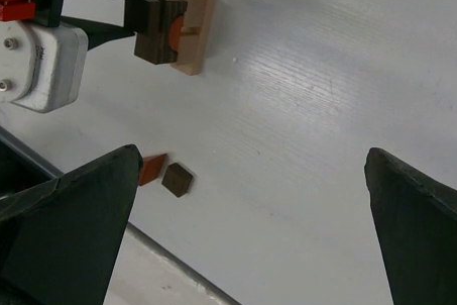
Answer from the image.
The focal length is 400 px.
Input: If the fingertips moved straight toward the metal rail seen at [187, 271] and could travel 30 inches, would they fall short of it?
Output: No.
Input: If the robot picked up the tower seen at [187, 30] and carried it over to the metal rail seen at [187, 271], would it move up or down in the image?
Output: down
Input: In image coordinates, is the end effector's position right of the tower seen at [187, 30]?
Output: Yes.
